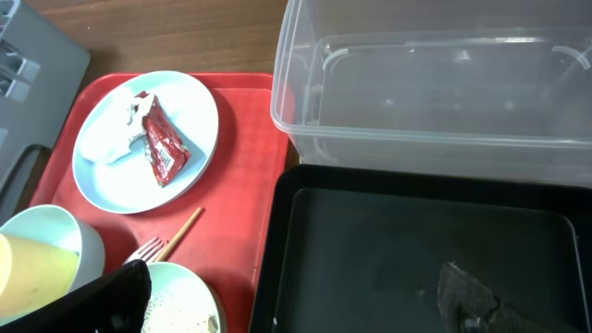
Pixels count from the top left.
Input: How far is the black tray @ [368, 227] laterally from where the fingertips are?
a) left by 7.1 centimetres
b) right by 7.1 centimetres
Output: b) right by 7.1 centimetres
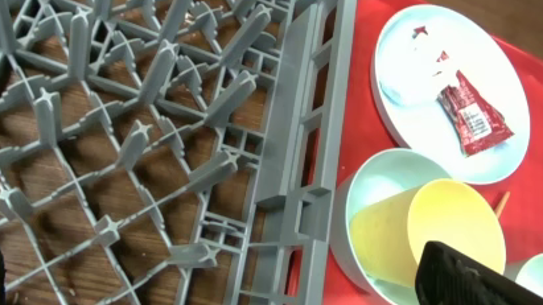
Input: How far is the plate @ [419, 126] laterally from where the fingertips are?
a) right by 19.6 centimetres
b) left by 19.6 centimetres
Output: a) right by 19.6 centimetres
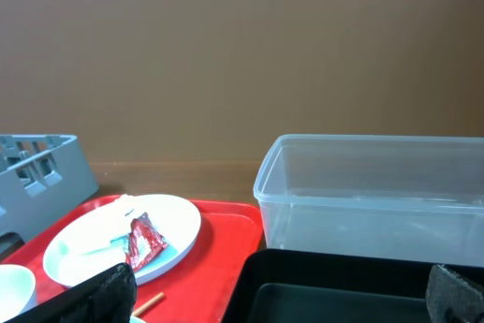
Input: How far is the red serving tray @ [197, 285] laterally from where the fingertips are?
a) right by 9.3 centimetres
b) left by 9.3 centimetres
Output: b) left by 9.3 centimetres
